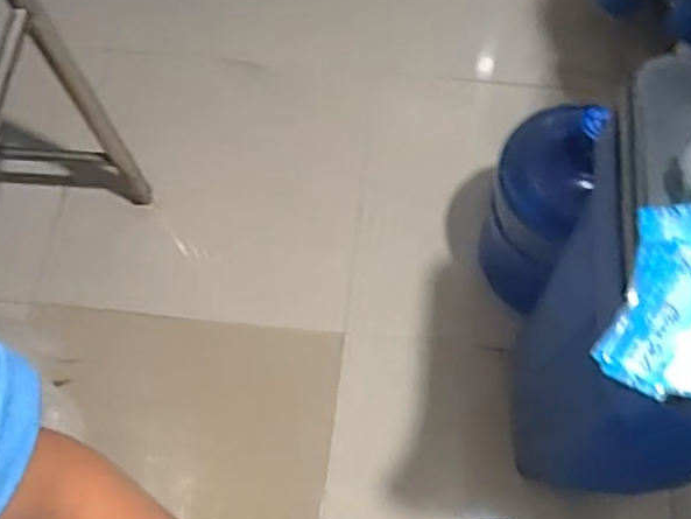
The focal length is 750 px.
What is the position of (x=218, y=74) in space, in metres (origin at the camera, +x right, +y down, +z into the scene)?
(-0.282, -0.412, 1.687)

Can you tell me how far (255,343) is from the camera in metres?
1.423

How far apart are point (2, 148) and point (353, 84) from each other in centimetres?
72.5

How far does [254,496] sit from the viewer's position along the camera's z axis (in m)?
1.255

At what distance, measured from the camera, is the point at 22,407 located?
334 mm

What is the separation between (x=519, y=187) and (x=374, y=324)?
1.739 ft

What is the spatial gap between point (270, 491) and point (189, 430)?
0.181 m

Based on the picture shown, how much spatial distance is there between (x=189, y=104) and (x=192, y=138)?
75 millimetres

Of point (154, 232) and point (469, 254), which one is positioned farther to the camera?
point (154, 232)

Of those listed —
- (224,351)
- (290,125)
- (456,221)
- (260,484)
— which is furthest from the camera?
(290,125)

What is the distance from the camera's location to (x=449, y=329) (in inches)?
57.40

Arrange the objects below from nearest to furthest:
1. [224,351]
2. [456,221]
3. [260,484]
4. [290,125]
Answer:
1. [260,484]
2. [224,351]
3. [456,221]
4. [290,125]

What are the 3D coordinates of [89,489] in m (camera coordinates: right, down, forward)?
(-0.124, 0.112, 0.381)

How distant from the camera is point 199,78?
1.687m

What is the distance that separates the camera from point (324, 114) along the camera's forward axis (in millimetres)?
1706

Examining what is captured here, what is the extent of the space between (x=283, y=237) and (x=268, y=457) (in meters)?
0.568

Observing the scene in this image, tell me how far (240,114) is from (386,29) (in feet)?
1.635

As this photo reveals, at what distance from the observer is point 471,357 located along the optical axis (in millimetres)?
1409

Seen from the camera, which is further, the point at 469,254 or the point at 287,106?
the point at 287,106

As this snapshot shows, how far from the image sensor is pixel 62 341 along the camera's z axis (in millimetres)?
1401

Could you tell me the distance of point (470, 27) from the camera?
190.5 cm

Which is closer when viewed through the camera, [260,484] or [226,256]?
[260,484]

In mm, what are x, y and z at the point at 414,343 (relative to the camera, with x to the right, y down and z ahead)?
(136, 166, 1492)
